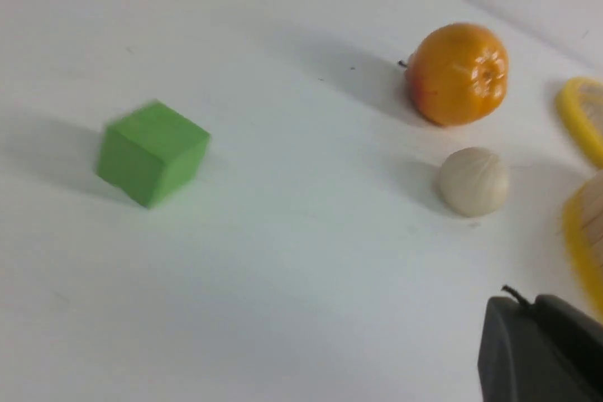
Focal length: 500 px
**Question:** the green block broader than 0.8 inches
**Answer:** yes

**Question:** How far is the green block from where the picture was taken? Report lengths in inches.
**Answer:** Around 8.9 inches.

